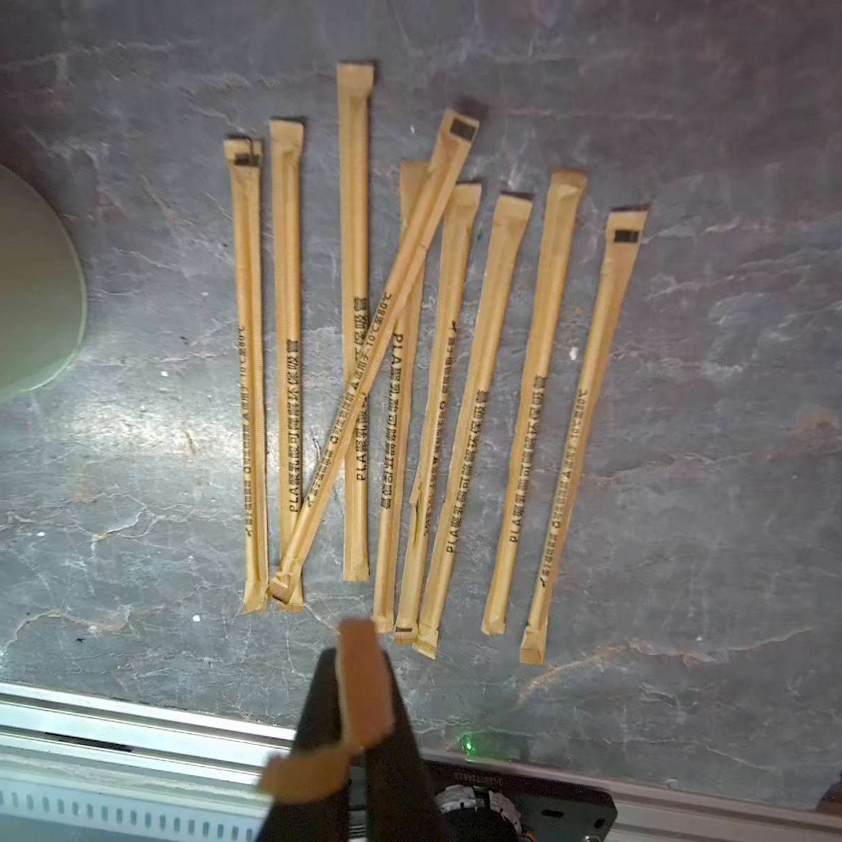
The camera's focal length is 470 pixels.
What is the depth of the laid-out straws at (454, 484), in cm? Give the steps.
Physical span: about 24.2 cm
Edges: (419, 651), (516, 196)
Apparent span = sqrt((516 - 419)^2 + (651 - 196)^2) = 465 px
Distance = focal length * physical span / apparent span = 470 * 24.2 / 465 = 24.5 cm
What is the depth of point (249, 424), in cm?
24.3
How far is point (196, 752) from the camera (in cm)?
33.7
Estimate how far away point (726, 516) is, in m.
0.26
